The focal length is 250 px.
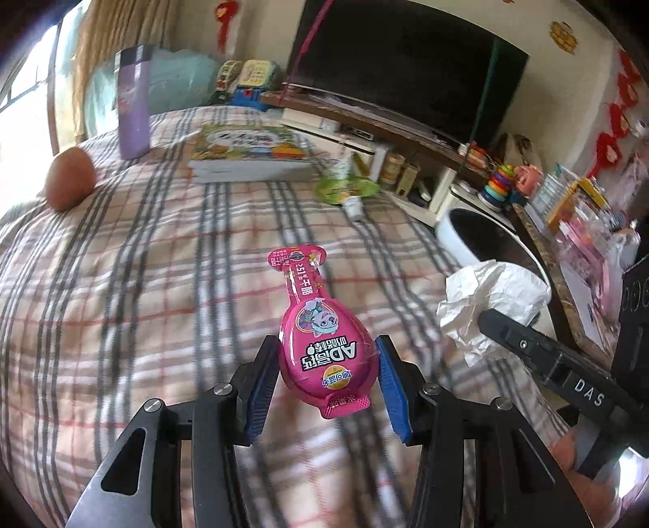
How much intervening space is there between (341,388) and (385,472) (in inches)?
3.41

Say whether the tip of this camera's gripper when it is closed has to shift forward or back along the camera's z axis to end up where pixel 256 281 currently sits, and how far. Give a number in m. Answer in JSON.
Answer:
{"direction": "forward", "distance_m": 0.065}

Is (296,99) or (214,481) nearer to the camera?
(214,481)

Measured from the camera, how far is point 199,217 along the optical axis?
0.775ft

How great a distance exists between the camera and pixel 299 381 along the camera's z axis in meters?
0.099

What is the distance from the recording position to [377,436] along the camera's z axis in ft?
0.447

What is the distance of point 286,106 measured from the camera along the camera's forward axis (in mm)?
1154

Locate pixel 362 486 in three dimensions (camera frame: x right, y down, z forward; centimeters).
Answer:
(2.1, 12.5, 11.3)

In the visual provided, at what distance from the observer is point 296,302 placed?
124 mm

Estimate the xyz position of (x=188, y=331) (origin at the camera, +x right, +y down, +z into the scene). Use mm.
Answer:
(-95, 39, 155)

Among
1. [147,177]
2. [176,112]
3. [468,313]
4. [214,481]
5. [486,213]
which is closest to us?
[214,481]

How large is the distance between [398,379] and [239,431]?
0.055m

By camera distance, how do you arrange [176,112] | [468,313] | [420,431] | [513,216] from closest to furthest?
[420,431] < [468,313] < [176,112] < [513,216]

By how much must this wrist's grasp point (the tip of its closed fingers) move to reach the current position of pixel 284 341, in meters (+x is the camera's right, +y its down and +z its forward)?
(-0.019, -0.005, -0.020)

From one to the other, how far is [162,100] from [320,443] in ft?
5.695

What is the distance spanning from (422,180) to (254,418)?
4.779ft

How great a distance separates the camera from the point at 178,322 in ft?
0.515

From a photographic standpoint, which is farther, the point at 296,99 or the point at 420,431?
the point at 296,99

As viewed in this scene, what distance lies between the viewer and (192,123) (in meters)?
0.427

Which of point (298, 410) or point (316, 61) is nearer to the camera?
point (298, 410)

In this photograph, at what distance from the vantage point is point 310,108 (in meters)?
1.117

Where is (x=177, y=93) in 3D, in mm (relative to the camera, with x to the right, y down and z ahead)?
(-923, -1114, 1076)

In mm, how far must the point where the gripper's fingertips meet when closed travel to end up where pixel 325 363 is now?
31

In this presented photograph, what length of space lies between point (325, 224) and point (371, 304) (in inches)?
4.08

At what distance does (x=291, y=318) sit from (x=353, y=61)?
1434 mm

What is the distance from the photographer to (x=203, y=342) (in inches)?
5.99

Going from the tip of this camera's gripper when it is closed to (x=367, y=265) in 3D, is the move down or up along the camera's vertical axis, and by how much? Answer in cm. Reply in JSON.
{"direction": "up", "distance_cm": 4.3}
